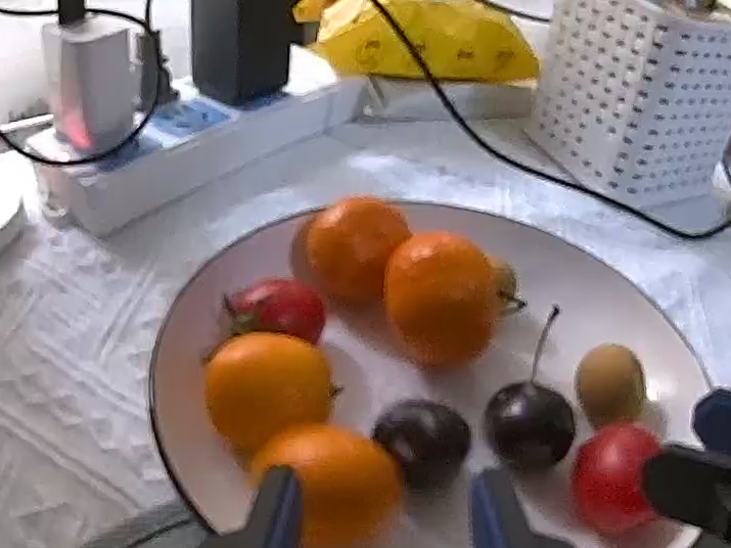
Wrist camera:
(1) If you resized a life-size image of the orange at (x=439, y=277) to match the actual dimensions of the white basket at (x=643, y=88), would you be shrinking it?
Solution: no
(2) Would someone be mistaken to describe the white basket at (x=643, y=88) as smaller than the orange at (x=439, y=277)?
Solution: yes
